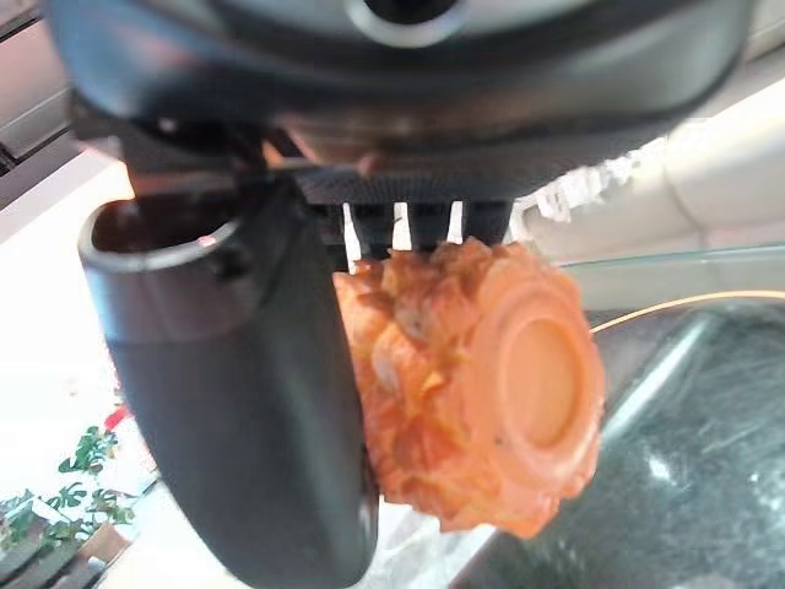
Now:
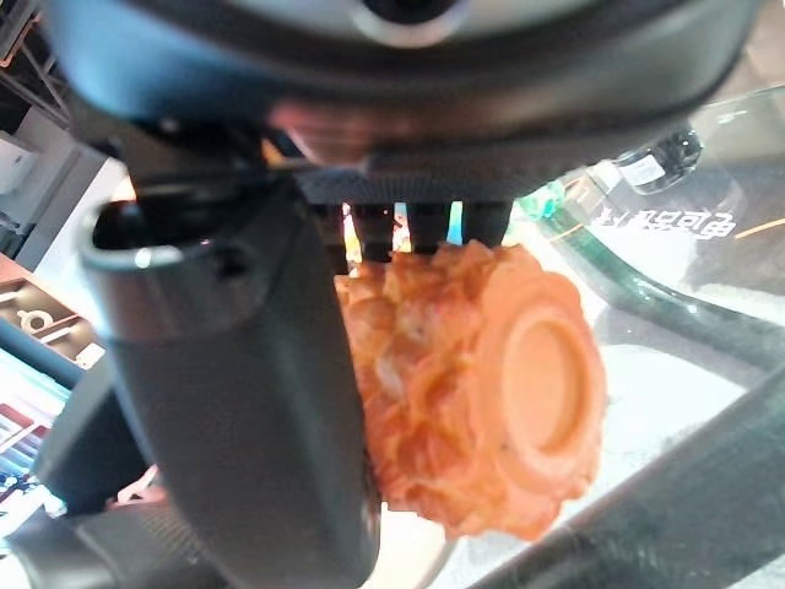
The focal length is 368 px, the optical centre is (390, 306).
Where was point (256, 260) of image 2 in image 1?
on the gripper
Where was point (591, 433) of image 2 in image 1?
moved
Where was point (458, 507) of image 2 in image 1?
moved
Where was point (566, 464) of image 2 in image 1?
moved
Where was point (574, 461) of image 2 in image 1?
moved
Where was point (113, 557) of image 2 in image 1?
out of view
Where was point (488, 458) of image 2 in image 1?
moved
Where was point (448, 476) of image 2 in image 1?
moved
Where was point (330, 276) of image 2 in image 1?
on the gripper
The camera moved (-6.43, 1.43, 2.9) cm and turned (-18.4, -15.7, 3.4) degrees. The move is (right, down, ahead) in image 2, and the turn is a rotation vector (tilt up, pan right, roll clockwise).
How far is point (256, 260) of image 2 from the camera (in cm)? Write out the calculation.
Same point in image 1: it moves with the camera, so can't triangulate
Depth by eye ≈ 4.9 cm
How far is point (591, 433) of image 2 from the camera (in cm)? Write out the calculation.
Same point in image 1: it moved, so can't triangulate
Depth by eye ≈ 9.3 cm
